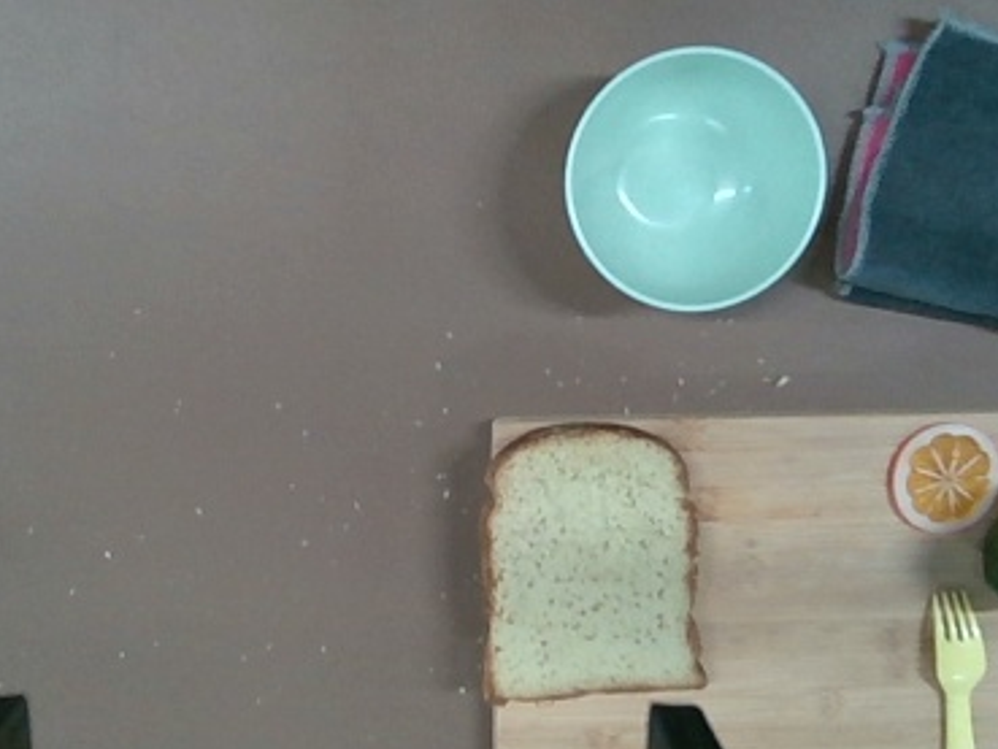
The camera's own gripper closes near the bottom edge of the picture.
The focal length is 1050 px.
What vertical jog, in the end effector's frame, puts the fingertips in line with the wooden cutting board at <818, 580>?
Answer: Down: 10.5 centimetres
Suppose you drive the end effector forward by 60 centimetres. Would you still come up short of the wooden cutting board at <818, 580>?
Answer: No
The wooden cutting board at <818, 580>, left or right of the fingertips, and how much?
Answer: Right: 22.4 centimetres
